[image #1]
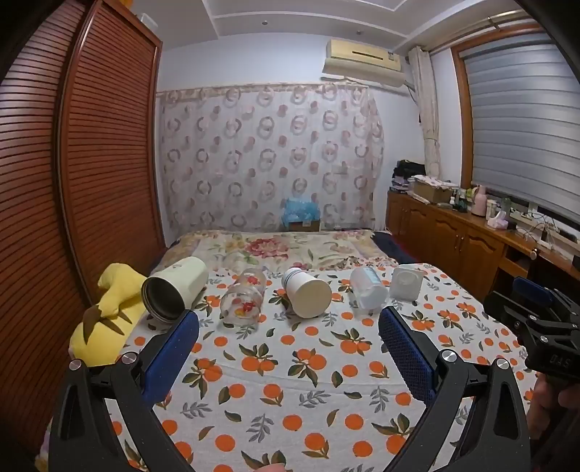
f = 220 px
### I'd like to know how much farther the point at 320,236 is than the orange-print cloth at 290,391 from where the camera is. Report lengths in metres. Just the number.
1.316

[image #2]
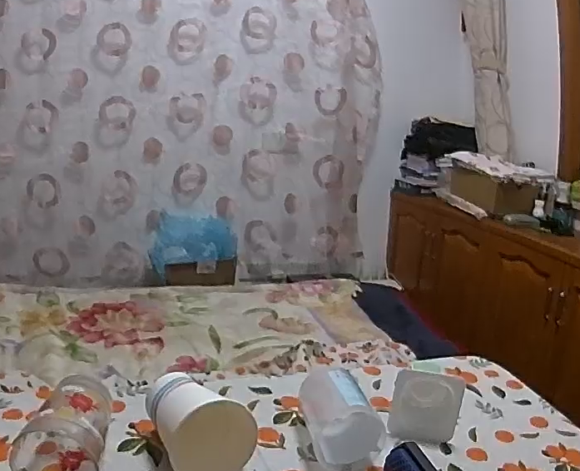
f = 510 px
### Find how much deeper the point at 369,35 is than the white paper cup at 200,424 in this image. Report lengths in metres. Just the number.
1.991

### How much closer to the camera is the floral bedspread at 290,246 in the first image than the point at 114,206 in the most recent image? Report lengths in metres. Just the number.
0.762

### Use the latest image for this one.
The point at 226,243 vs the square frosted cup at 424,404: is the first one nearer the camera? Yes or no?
No

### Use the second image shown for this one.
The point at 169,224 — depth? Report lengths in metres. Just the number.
2.210

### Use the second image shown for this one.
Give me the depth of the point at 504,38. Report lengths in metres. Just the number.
2.169

